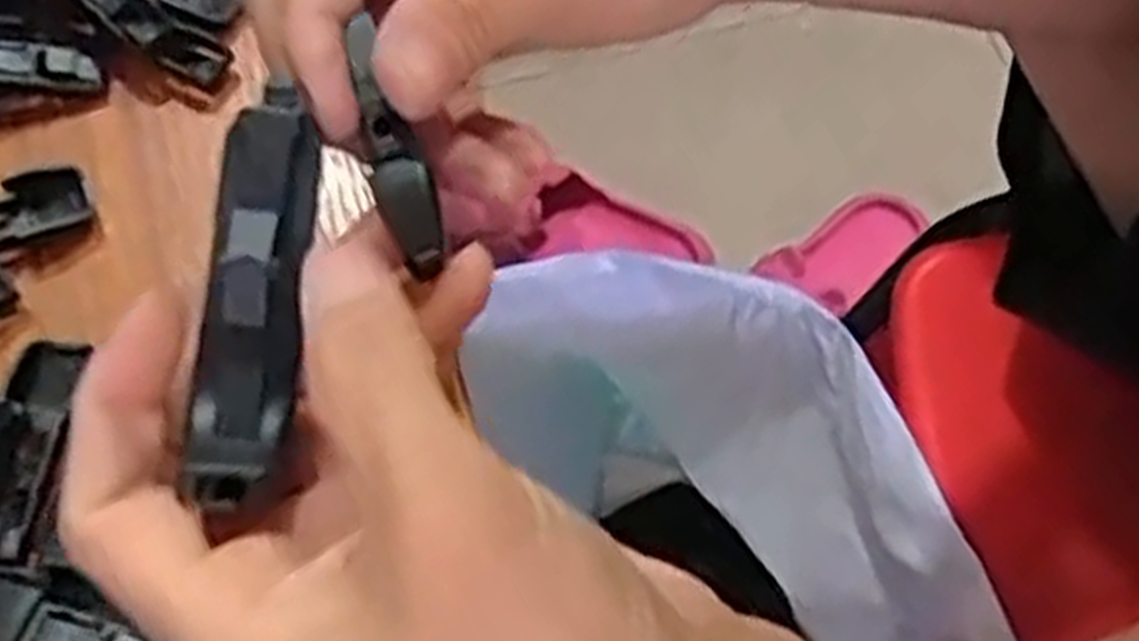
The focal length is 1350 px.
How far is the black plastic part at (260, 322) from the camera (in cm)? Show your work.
Endpoints: (278, 81), (231, 508)
Real span ~ 7.6 cm
Span in pixels = sqrt((278 - 231)**2 + (508 - 81)**2) = 430 px
Distance from the camera = focal length * real span / span in pixels = 1350 * 7.6 / 430 = 23.9 cm
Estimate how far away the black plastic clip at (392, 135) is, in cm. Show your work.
Endpoints: (354, 16), (431, 280)
Real span ~ 5.1 cm
Span in pixels = sqrt((431 - 354)**2 + (280 - 16)**2) = 275 px
Distance from the camera = focal length * real span / span in pixels = 1350 * 5.1 / 275 = 25.0 cm
